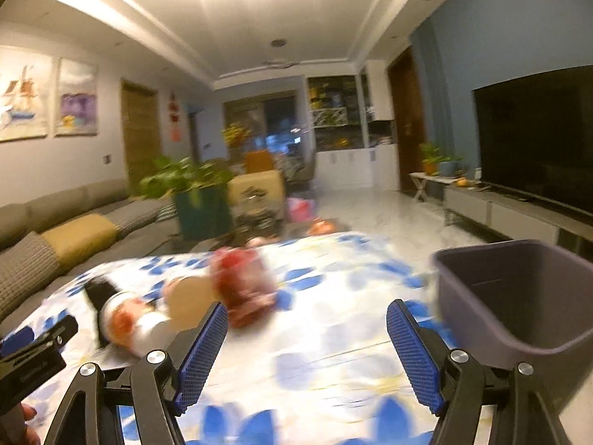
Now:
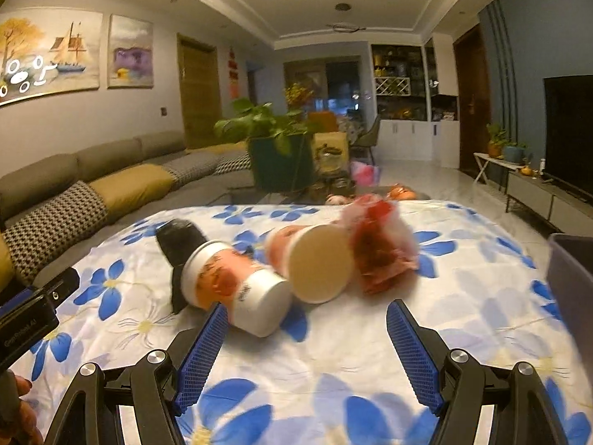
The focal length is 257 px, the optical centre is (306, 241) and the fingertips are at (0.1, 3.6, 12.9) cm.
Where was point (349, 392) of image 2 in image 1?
[208, 402]
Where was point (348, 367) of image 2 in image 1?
[213, 384]
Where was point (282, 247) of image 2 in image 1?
[166, 294]
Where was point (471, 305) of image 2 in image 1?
[315, 332]
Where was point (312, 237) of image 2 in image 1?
[184, 286]
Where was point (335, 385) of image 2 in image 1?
[202, 397]
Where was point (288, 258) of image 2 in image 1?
[170, 303]
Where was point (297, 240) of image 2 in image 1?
[173, 289]
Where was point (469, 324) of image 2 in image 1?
[307, 349]
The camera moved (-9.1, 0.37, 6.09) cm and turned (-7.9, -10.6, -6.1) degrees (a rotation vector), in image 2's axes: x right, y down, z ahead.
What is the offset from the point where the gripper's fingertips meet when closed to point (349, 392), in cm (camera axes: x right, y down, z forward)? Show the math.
Match in image 1: (208, 402)
Lens distortion: too large to triangulate
Depth by eye ~ 14.8 cm
Right of the camera ~ 2.8 cm
Down from the camera ~ 10.1 cm
From the fingertips = (right, down, depth) - fingertips = (2.8, 10.1, 14.8) - (0.1, 3.6, 12.9) = (2.7, 6.5, 1.9) cm
Would closing now pinch that exact spot? no
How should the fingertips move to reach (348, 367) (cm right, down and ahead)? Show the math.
Match in image 1: (213, 384)
Lens distortion: too large to triangulate
Depth by eye ~ 16.7 cm
Right of the camera ~ 3.0 cm
Down from the camera ~ 9.1 cm
From the fingertips = (right, down, depth) - fingertips = (3.0, 9.1, 16.7) - (0.1, 3.6, 12.9) = (2.9, 5.5, 3.8) cm
Would closing now pinch that exact spot? no
